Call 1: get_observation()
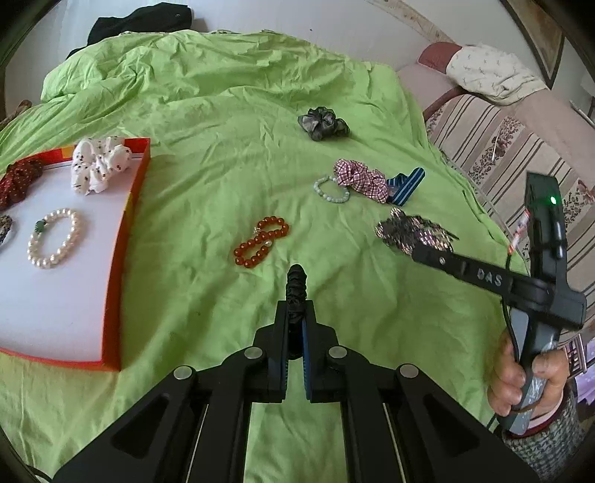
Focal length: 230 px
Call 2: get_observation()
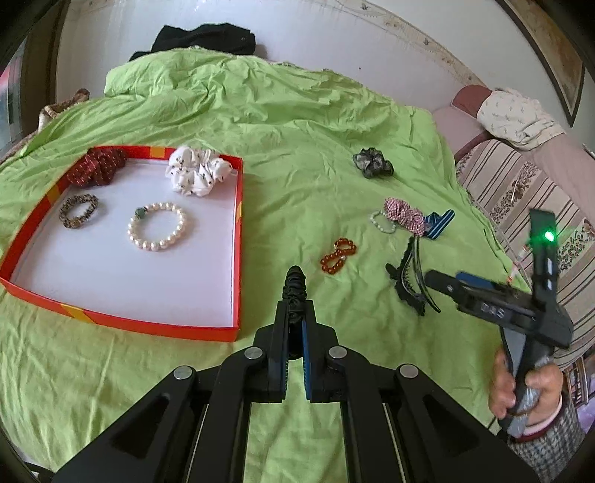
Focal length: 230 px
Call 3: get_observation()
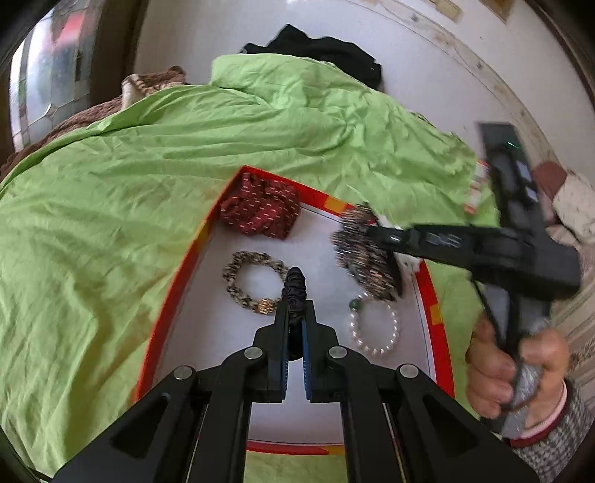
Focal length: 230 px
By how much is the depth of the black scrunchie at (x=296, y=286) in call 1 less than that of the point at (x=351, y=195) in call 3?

235 millimeters

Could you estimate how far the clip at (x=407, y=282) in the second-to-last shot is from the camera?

268 millimeters

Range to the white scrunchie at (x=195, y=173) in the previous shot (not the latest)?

256 millimeters

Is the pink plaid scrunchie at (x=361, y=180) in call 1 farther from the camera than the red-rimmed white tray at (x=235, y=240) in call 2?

yes

